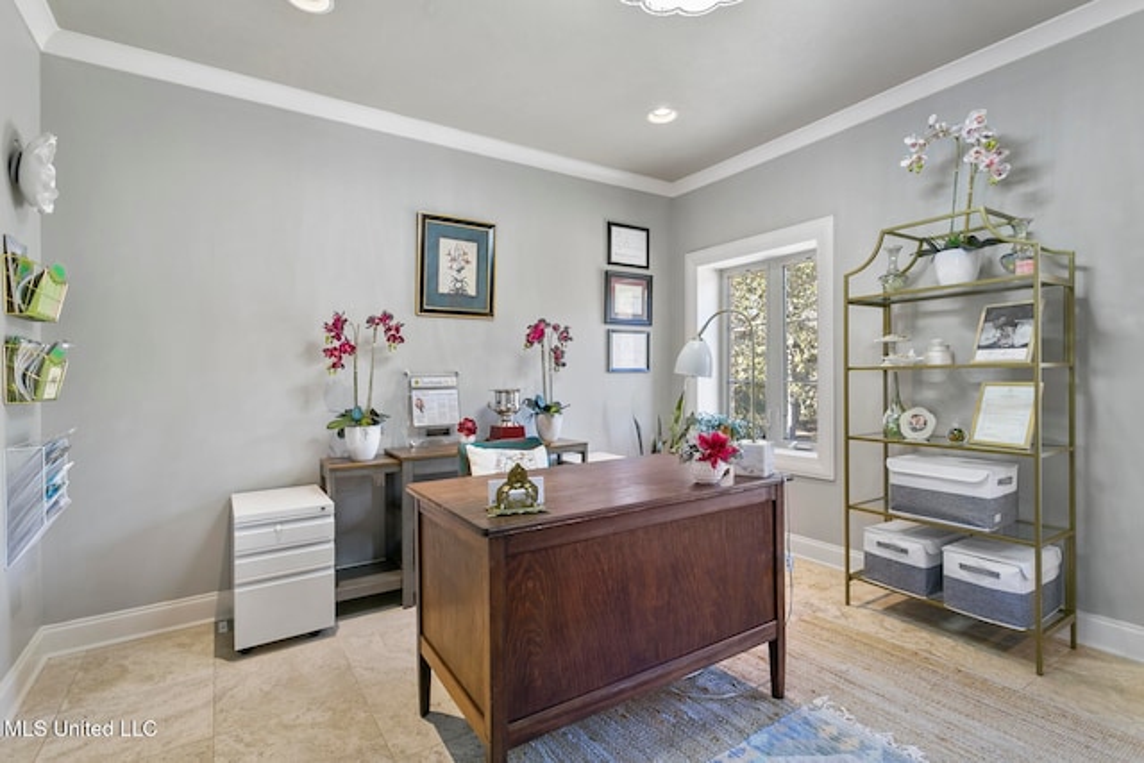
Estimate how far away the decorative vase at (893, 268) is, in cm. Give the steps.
Endpoints: (888, 246), (894, 290)
Real span ~ 22.8 cm
Apparent span = sqrt((894 - 888)**2 + (290 - 246)**2) = 44 px
Focal length ~ 560 px
Distance from the camera = focal length * real span / apparent span = 560 * 22.8 / 44 = 290.2 cm
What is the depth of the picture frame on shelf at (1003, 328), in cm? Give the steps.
Endpoints: (976, 332), (1033, 332)
Real span ~ 25.2 cm
Apparent span = 1033 - 976 = 57 px
Distance from the camera = focal length * real span / apparent span = 560 * 25.2 / 57 = 247.6 cm
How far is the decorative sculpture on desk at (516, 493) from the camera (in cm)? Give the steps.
Endpoints: (488, 489), (544, 489)
Real span ~ 16.2 cm
Apparent span = 544 - 488 = 56 px
Distance from the camera = focal length * real span / apparent span = 560 * 16.2 / 56 = 162.0 cm
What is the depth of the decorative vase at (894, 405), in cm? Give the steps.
Endpoints: (897, 373), (889, 438)
Real span ~ 33.6 cm
Apparent span = sqrt((897 - 889)**2 + (438 - 373)**2) = 65 px
Distance from the camera = focal length * real span / apparent span = 560 * 33.6 / 65 = 289.5 cm
